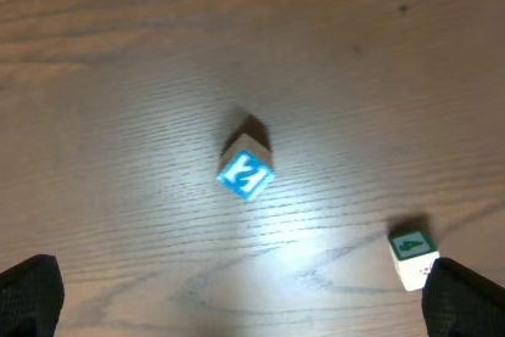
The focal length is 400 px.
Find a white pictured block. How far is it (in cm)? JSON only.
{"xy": [413, 248], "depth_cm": 30.3}
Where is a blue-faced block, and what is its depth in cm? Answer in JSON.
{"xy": [245, 175], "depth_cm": 26.8}
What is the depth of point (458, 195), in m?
0.308
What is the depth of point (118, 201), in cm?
31.4
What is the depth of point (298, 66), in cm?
27.1
